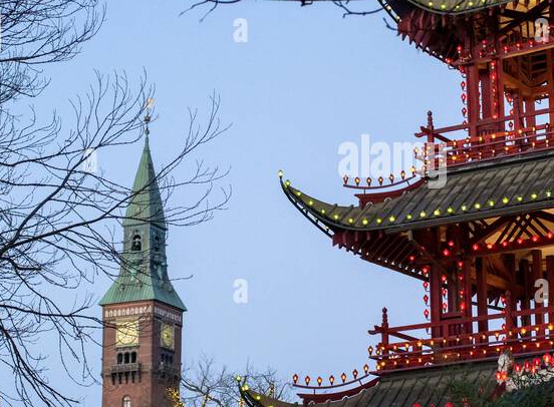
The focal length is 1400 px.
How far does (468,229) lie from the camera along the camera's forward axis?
2407 cm

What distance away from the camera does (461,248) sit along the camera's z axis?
24.4m

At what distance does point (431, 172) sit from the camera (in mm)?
25077

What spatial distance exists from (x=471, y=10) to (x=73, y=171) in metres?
16.3

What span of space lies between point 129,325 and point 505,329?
1408 centimetres

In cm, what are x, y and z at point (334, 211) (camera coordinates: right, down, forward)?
(104, 14, 2517)

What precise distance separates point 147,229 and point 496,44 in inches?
1889

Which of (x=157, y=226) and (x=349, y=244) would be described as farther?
(x=349, y=244)

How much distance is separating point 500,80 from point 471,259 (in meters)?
3.51

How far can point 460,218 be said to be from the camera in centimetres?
2336

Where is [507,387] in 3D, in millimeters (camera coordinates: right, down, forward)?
(3131, 2509, 18844)

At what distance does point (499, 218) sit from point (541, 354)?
108 inches

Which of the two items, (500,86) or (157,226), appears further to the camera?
(500,86)

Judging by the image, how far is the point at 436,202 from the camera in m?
24.0

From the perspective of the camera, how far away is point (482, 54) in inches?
1011

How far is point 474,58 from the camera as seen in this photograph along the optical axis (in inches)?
1017

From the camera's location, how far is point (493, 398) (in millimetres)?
15200

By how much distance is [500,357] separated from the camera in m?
20.1

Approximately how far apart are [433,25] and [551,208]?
4954 mm

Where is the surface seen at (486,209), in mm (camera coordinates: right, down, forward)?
(3455, 91, 22918)
